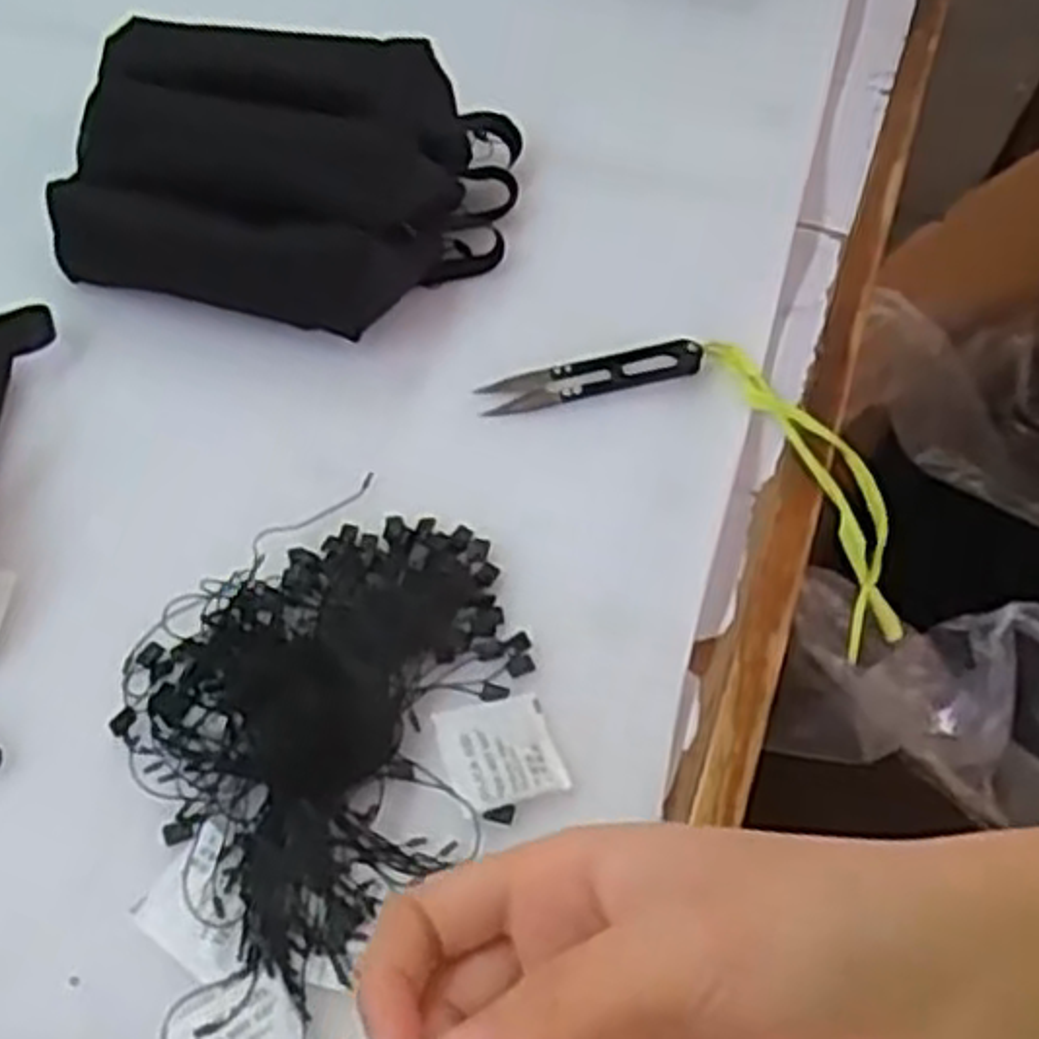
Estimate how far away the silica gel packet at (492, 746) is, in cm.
44.5
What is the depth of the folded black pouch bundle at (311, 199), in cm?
59.9
